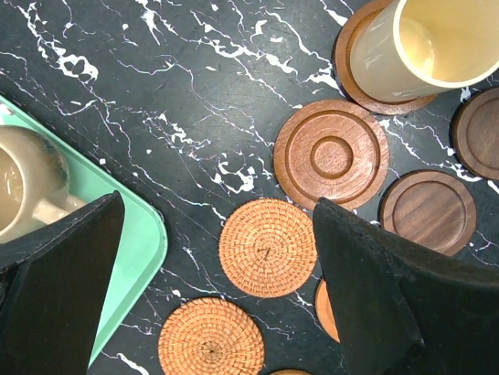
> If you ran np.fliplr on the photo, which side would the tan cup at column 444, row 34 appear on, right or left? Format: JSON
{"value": "left"}
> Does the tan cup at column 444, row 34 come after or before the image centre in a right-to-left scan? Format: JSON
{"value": "before"}
